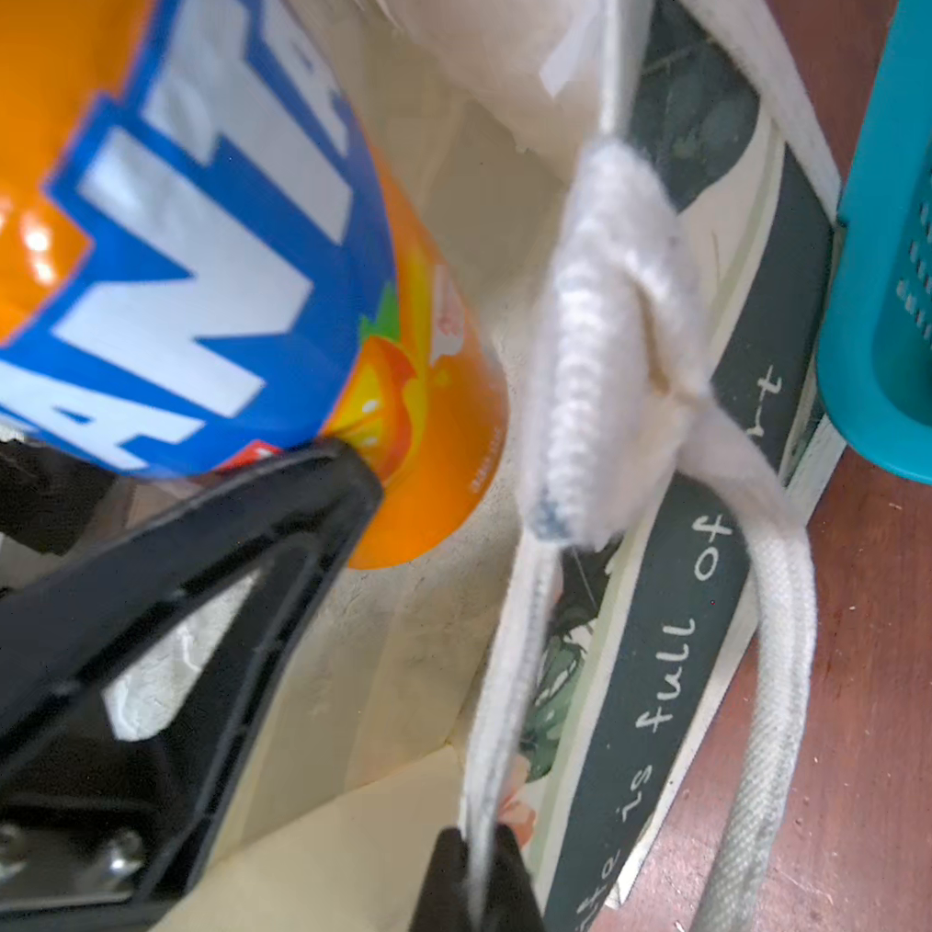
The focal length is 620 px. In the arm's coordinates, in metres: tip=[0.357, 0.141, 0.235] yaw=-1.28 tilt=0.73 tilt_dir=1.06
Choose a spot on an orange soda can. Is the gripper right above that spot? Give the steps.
Orange soda can: at (59, 187)
Spot straight below the gripper: (573, 769)
Offset right in the picture: about -0.009 m
Offset up in the picture: about 0.077 m
Picture right, in the arm's axes = (cos(yaw), sin(yaw)) = (cos(-1.28), sin(-1.28)) = (0.287, -0.958)
Picture up, in the arm's axes = (-sin(yaw), cos(yaw)) = (0.958, 0.287)
Move = offset right * picture right + offset up * picture up = -0.009 * (0.287, -0.958) + 0.077 * (0.958, 0.287) = (0.071, 0.031) m
Goal = tip + move = (0.357, 0.141) + (0.071, 0.031) = (0.428, 0.172) m
Length of the move = sqrt(0.071^2 + 0.031^2) = 0.077 m
Lined up (within 0.02 m)? 0.077 >= 0.02, so no
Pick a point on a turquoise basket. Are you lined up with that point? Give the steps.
Turquoise basket: at (923, 236)
Spot straight below the gripper: (573, 769)
Offset right in the picture: about 0.072 m
Offset up in the picture: about 0.130 m
Picture right, in the arm's axes = (cos(yaw), sin(yaw)) = (cos(-1.28), sin(-1.28)) = (0.287, -0.958)
Picture up, in the arm's axes = (-sin(yaw), cos(yaw)) = (0.958, 0.287)
Move = offset right * picture right + offset up * picture up = 0.072 * (0.287, -0.958) + 0.130 * (0.958, 0.287) = (0.145, -0.032) m
Goal = tip + move = (0.357, 0.141) + (0.145, -0.032) = (0.502, 0.109) m
Length of the move = sqrt(0.145^2 + (-0.032)^2) = 0.148 m
Lined up (within 0.02 m)? 0.148 >= 0.02, so no
